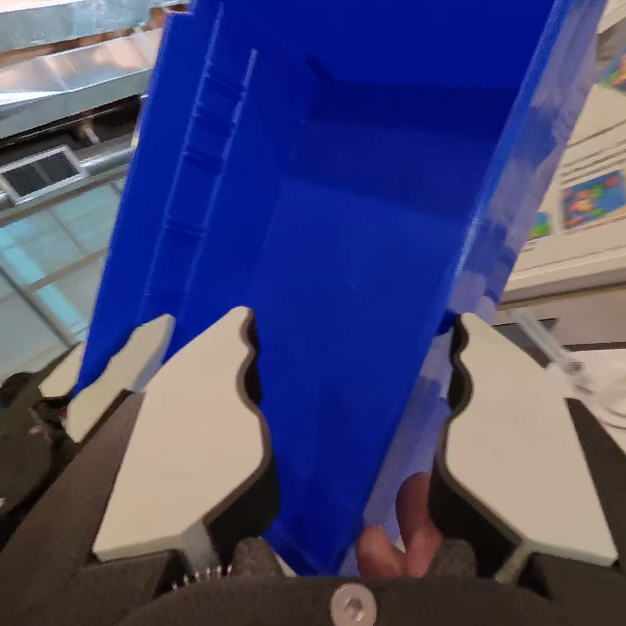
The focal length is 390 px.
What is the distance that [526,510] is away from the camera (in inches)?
2.38

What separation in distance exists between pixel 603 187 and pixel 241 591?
0.353 m

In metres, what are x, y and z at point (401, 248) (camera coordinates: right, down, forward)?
(0.056, -0.038, 0.236)

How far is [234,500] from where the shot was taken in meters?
0.067

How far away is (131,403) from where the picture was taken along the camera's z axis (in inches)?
3.59

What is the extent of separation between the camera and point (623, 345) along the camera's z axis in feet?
1.383

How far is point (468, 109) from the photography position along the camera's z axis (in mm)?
217

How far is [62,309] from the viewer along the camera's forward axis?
483.0 cm

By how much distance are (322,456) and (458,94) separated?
236mm

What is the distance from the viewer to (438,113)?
0.752 ft

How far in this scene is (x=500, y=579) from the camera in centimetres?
6.1

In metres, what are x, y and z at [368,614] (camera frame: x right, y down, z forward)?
(0.008, 0.040, 0.049)

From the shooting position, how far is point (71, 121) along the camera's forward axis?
4.291m

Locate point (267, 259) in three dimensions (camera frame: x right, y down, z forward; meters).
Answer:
(-0.031, -0.039, 0.312)
